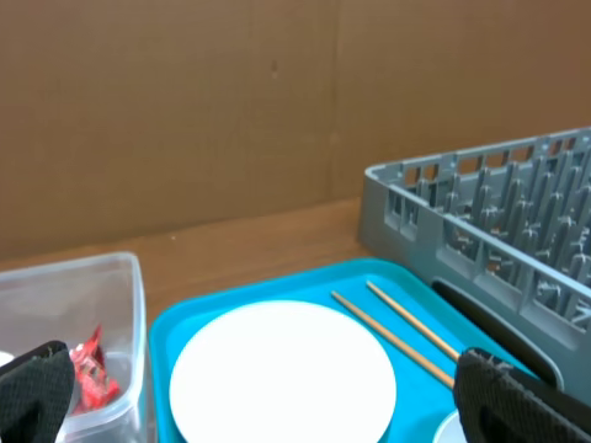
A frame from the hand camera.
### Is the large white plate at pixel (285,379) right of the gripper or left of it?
right

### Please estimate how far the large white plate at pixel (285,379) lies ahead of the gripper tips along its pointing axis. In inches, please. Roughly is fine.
7 inches

